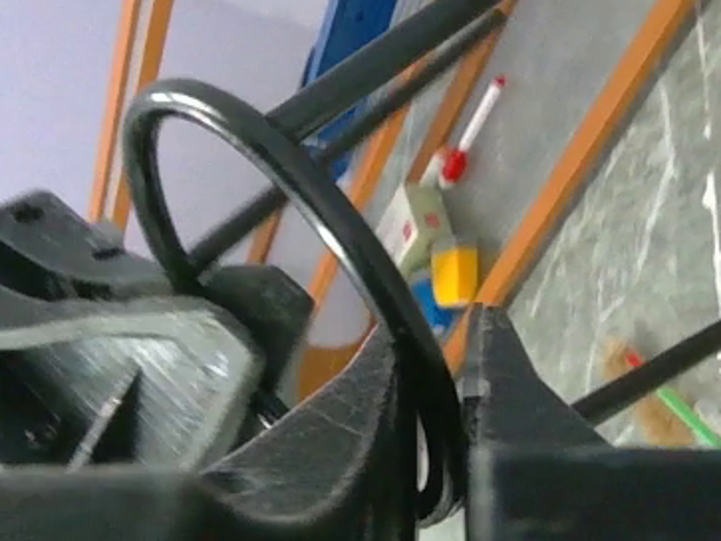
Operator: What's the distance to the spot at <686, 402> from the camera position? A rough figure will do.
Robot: 469 millimeters.
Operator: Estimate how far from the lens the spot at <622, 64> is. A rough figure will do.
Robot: 502 millimeters.
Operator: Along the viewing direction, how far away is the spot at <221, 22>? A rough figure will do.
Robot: 929 millimeters.
